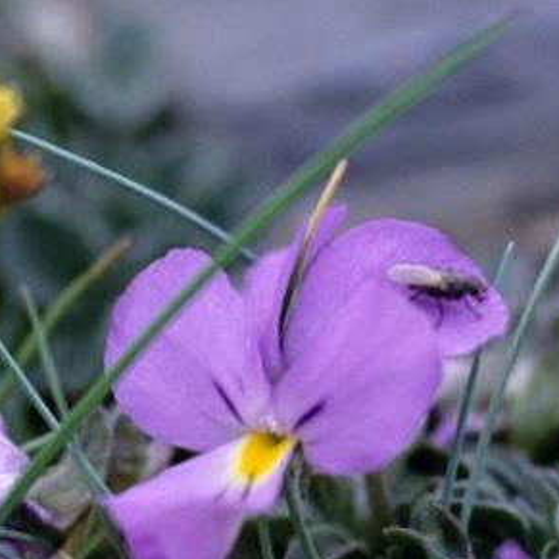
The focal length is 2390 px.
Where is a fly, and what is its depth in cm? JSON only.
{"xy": [437, 283], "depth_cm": 16.1}
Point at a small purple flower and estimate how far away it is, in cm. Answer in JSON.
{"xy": [279, 381], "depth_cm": 16.0}
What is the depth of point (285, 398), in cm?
15.8
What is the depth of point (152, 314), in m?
0.16
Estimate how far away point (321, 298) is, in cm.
16.3
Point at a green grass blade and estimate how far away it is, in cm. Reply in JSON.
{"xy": [150, 333], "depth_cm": 15.0}
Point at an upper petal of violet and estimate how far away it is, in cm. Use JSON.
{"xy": [415, 279], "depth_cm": 16.1}
